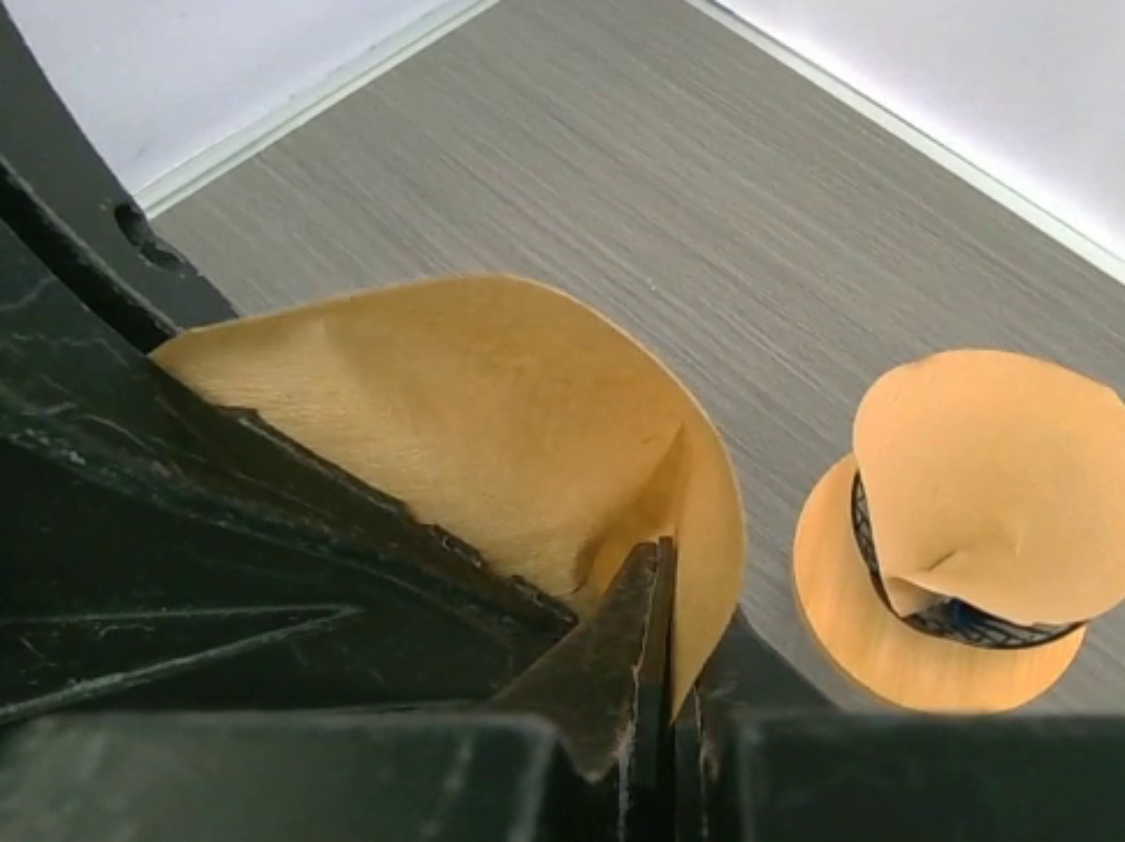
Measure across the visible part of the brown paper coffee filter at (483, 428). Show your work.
True size ≈ 3.9 cm
Edge pixels: (422, 521), (570, 297)
Apparent size = sqrt((570 - 422)^2 + (521 - 297)^2) = 268 px
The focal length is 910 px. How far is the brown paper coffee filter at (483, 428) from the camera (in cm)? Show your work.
Depth = focal length * true size / apparent size = 910 * 3.9 / 268 = 13.2 cm
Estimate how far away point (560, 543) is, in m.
0.141
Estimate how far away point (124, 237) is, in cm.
10.3
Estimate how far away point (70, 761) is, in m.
0.034
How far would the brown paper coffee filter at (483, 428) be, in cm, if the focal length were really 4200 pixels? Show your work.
Depth = focal length * true size / apparent size = 4200 * 3.9 / 268 = 61.1 cm
